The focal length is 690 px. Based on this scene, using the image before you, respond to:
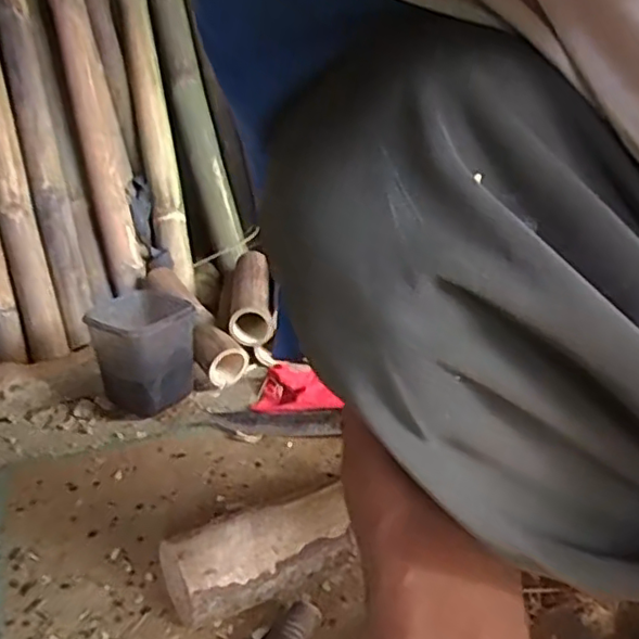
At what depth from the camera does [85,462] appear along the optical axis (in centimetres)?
74.7

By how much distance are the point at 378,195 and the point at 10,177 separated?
3.131 feet

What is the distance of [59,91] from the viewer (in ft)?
3.56

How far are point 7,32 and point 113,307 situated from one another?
20.80 inches

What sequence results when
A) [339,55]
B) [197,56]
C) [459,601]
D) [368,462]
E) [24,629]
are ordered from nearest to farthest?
[339,55]
[459,601]
[368,462]
[24,629]
[197,56]

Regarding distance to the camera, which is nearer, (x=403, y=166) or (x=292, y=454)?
(x=403, y=166)

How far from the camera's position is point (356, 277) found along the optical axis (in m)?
0.18

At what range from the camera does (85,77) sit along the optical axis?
3.460 feet

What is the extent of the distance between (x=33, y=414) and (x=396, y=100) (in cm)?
77.7

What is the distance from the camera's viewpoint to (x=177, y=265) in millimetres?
1082

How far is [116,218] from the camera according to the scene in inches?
41.46

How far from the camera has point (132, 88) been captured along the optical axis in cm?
117.5

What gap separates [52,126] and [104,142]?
0.270 ft

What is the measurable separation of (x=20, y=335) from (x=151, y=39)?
1.906 feet

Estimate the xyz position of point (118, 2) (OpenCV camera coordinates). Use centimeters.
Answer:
(-36.0, -56.9, 121.4)

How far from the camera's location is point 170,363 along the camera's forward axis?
2.740 feet

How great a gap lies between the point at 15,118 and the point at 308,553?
2.665ft

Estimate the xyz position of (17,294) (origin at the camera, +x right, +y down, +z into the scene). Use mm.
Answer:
(-429, -36, 964)

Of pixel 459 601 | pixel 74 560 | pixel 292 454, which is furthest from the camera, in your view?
pixel 292 454

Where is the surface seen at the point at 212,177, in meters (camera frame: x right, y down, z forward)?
(-0.189, -0.250, 1.197)

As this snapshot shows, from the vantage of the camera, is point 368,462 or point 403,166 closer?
point 403,166

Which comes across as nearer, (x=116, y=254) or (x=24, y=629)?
(x=24, y=629)

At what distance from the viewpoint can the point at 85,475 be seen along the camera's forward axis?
723 millimetres
